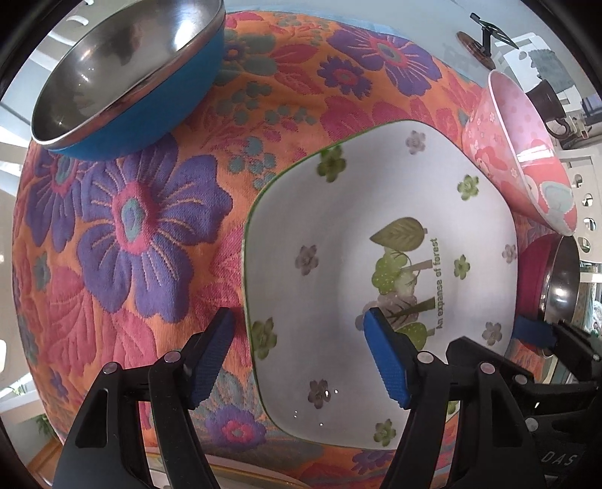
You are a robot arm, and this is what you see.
<question>Judge whether the surface at [457, 175] lies more than 20 centimetres away from the camera.</question>
<answer>no</answer>
<question>How far is the white square ceramic plate at [376, 240] from where the picture was taken?</question>
<answer>13.2 centimetres</answer>
